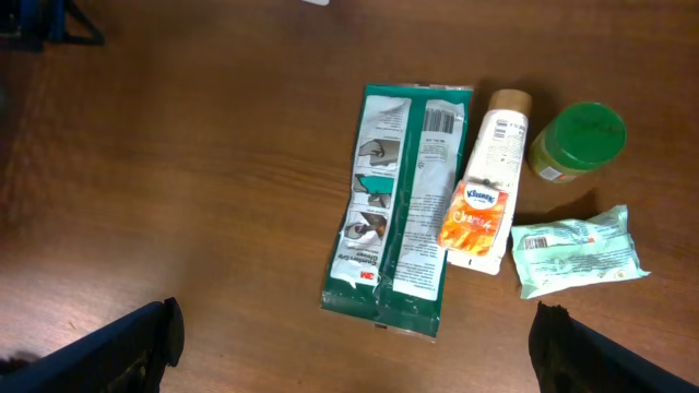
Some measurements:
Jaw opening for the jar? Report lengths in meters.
0.063 metres
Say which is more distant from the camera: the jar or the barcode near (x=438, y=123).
The barcode
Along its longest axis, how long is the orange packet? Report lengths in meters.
0.076 metres
